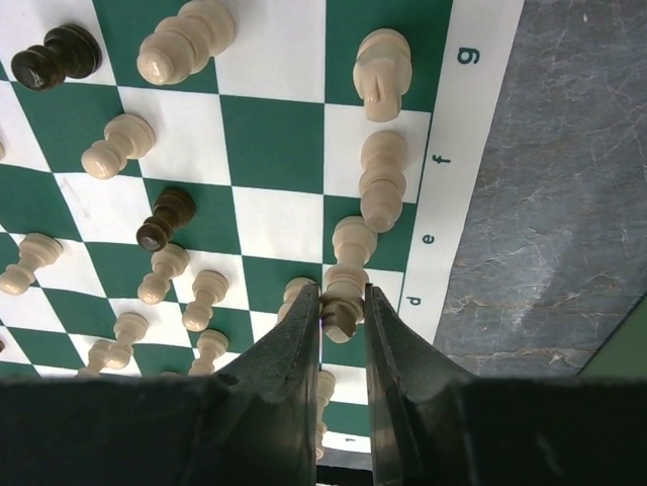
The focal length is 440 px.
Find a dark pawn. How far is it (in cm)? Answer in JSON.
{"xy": [57, 60], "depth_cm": 13.0}
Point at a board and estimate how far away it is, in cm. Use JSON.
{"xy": [263, 129], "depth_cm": 15.8}
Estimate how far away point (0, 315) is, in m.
0.244
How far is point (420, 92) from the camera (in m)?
0.144
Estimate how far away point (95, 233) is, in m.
0.197
